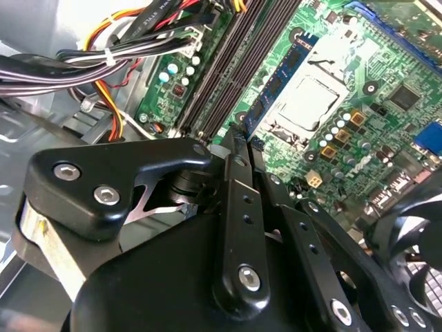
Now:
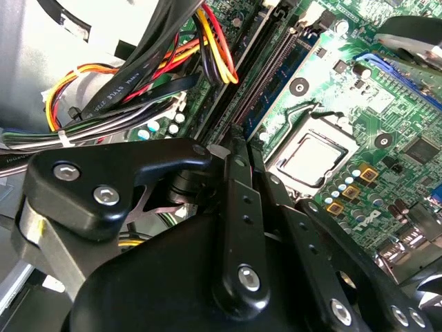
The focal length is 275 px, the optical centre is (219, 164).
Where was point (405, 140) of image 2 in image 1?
[389, 87]
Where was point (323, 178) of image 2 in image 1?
[318, 122]
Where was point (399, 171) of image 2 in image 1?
[384, 115]
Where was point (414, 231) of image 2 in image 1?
[399, 176]
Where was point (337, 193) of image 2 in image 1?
[330, 136]
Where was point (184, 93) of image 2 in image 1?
[201, 32]
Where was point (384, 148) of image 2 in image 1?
[371, 95]
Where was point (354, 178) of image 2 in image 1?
[345, 122]
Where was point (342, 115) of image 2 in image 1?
[334, 62]
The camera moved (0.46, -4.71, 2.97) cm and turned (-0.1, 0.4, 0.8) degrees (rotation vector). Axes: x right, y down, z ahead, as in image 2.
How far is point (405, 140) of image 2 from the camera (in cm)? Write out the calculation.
In image 1: (389, 87)
Lens distortion: small
With the camera's turn undone = (389, 87) rotated by (0.1, -0.4, -0.8) degrees = (385, 84)
Parallax in y = 84 - 140 = -56 px
Pixels from centre = 84 - 164 = -80 px
Depth = (focal length * move down - pixels from centre * move ahead) / parallax = (275 * (-4.71) - (-80) * 2.97) / (-56) = (-1295.25 - (-237.6)) / (-56) = -1057.65 / (-56) = 18.9 cm
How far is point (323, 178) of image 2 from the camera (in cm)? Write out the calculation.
In image 1: (318, 122)
Lens distortion: small
With the camera's turn undone = (318, 122) rotated by (0.1, -0.4, -0.8) degrees = (315, 120)
Parallax in y = 120 - 178 = -58 px
Pixels from centre = 120 - 164 = -44 px
Depth = (focal length * move down - pixels from centre * move ahead) / parallax = (275 * (-4.71) - (-44) * 2.97) / (-58) = (-1295.25 - (-130.68)) / (-58) = -1164.57 / (-58) = 20.1 cm
